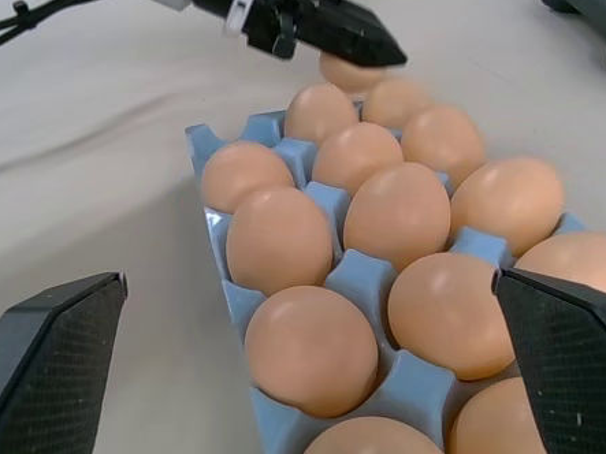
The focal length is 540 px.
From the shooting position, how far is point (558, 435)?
8.0 cm

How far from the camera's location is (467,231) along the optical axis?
17.2 cm

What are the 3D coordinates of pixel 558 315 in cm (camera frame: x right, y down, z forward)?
(3.8, 1.3, 8.0)

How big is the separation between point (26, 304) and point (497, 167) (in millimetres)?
156

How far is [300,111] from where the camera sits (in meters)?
0.225

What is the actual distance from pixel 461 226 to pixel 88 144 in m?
0.210

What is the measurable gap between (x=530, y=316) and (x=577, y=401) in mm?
19

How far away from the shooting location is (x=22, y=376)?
59mm

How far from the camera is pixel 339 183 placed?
0.195 metres

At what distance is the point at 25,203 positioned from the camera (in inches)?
9.90

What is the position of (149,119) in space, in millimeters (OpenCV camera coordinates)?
(-90, -63, 311)

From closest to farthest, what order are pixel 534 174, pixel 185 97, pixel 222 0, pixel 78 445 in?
1. pixel 78 445
2. pixel 534 174
3. pixel 222 0
4. pixel 185 97

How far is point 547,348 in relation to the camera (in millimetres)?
83

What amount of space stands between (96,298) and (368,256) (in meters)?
0.101

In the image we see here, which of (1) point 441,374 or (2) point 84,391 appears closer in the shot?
(2) point 84,391

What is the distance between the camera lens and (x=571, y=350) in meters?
0.076

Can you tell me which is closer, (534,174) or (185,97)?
(534,174)

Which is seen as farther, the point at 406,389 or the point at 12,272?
the point at 12,272

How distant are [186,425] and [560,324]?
0.375ft

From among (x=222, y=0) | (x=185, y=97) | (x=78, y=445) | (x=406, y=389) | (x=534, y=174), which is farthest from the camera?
(x=185, y=97)

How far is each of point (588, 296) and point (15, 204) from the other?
249mm

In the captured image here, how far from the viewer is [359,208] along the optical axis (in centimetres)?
17.4

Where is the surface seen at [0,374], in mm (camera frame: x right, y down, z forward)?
(-34, 17, 59)
